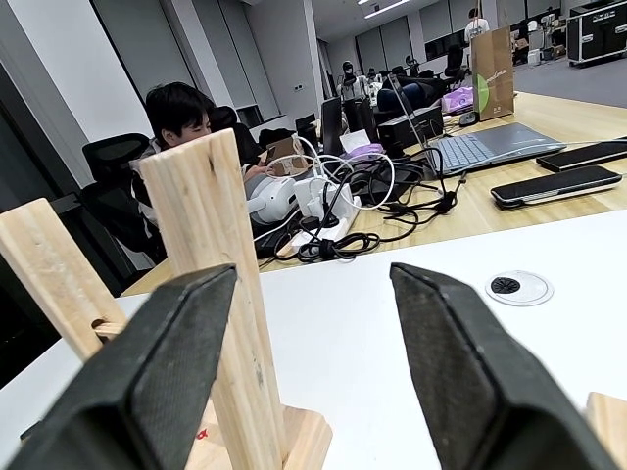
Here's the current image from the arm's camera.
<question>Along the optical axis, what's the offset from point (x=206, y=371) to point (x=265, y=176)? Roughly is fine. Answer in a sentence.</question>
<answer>The depth offset of point (x=265, y=176) relative to point (x=206, y=371) is 64 centimeters.</answer>
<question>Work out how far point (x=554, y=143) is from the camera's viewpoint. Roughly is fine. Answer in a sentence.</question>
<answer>Point (x=554, y=143) lies at roughly 63 centimeters from the camera.</answer>
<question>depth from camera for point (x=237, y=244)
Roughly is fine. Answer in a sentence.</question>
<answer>Point (x=237, y=244) sits 14 centimeters from the camera.</answer>
